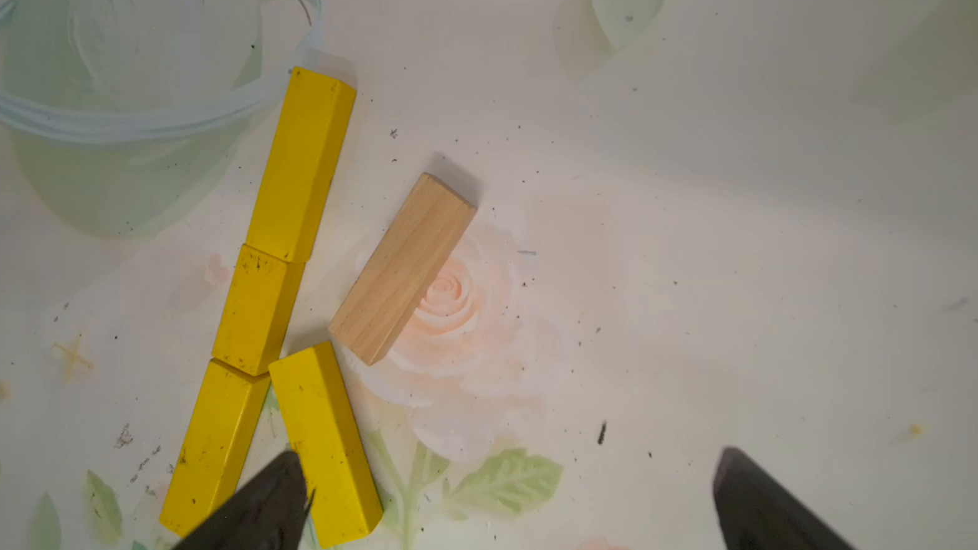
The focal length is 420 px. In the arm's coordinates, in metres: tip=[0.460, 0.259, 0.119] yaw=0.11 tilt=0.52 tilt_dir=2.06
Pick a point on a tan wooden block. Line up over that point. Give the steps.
Tan wooden block: pixel (425, 232)
Spot straight below the gripper: (558, 340)
Error right in the picture ≈ -0.065 m
Error up in the picture ≈ 0.049 m
Picture right, in the arm's axes = (cos(yaw), sin(yaw)) = (cos(0.11), sin(0.11)) = (0.994, 0.110)
Picture up, in the arm's axes = (-sin(yaw), cos(yaw)) = (-0.110, 0.994)
Move = error right * picture right + error up * picture up = -0.065 * (0.994, 0.110) + 0.049 * (-0.110, 0.994) = (-0.070, 0.042) m
New position = tip + move = (0.460, 0.259) + (-0.070, 0.042) = (0.390, 0.301) m
Distance to move = sqrt((-0.070)^2 + 0.042^2) = 0.082 m
Lined up already (within 0.02 m)? 0.082 >= 0.02, so no
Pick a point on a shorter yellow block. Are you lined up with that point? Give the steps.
Shorter yellow block: pixel (309, 385)
Spot straight below the gripper: (558, 340)
Error right in the picture ≈ -0.125 m
Error up in the picture ≈ -0.023 m
Picture right, in the arm's axes = (cos(yaw), sin(yaw)) = (cos(0.11), sin(0.11)) = (0.994, 0.110)
Picture up, in the arm's axes = (-sin(yaw), cos(yaw)) = (-0.110, 0.994)
Move = error right * picture right + error up * picture up = -0.125 * (0.994, 0.110) + (-0.023) * (-0.110, 0.994) = (-0.122, -0.037) m
New position = tip + move = (0.460, 0.259) + (-0.122, -0.037) = (0.338, 0.222) m
Distance to move = sqrt((-0.122)^2 + (-0.037)^2) = 0.127 m
Lined up (within 0.02 m)? 0.127 >= 0.02, so no
